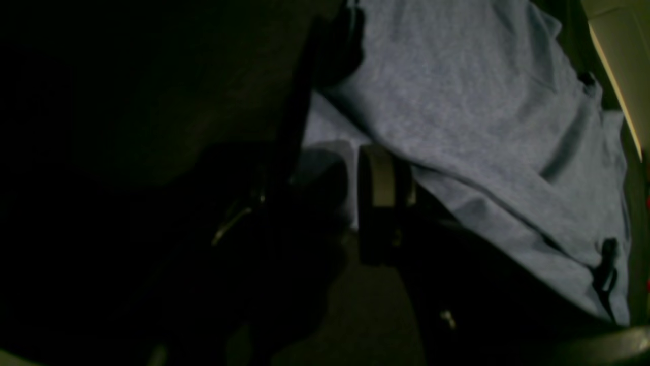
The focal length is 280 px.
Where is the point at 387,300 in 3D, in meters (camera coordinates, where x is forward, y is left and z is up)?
(0.132, -0.027, -0.054)

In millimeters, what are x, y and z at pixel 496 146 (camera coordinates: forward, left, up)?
(177, -107, 25)

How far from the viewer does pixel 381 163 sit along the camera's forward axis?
0.284 ft

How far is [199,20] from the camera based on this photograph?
97 millimetres

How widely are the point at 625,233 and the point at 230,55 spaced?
1.906 feet

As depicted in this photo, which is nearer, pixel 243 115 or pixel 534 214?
pixel 243 115

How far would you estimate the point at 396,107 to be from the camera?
0.424ft

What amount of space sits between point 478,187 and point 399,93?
76 millimetres

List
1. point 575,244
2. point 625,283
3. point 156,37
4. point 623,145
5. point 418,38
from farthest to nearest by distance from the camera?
point 623,145
point 625,283
point 575,244
point 418,38
point 156,37

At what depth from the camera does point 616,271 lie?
0.292 metres

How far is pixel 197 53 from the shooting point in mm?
95

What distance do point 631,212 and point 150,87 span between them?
0.704 m

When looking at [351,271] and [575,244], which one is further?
[575,244]

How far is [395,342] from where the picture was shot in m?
0.132

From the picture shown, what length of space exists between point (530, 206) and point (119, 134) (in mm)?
231

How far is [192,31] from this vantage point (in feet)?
0.312

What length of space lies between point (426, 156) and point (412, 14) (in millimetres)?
92

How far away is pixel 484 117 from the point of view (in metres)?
0.204

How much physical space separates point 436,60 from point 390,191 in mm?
135

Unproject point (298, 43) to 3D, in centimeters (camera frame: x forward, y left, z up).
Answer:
(11.8, 1.4, 6.1)

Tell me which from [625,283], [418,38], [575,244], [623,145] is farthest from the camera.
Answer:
[623,145]

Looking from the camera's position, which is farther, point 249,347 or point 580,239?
point 580,239

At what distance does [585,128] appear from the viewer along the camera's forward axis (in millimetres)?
306
